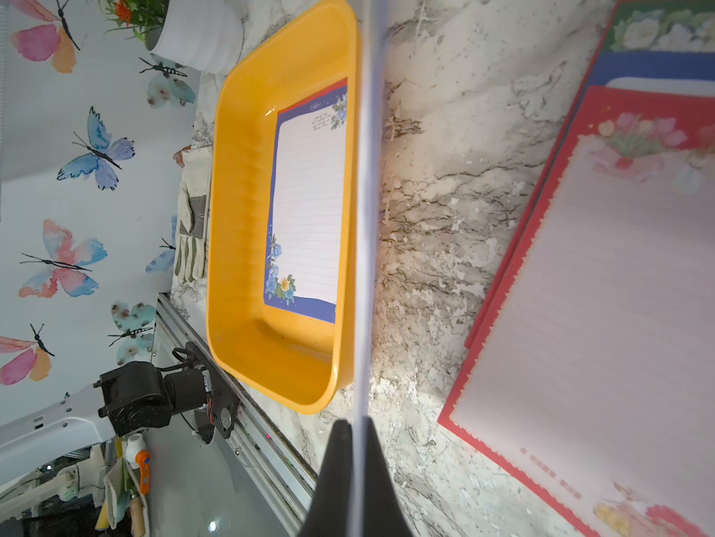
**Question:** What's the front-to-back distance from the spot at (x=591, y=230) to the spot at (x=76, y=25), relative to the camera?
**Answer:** The spot at (x=76, y=25) is 29.7 cm farther back.

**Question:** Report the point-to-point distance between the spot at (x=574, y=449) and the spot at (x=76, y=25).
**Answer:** approx 86.5 cm

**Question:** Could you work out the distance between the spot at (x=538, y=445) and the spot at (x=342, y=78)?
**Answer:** Looks like 36.7 cm.

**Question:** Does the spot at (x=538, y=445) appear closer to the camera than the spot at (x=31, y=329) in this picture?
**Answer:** Yes

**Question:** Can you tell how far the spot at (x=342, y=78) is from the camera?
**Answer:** It's 33.6 cm away.

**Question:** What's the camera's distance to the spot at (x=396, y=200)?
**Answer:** 30.0 cm, roughly.

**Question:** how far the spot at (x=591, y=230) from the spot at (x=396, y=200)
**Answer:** ~15.5 cm

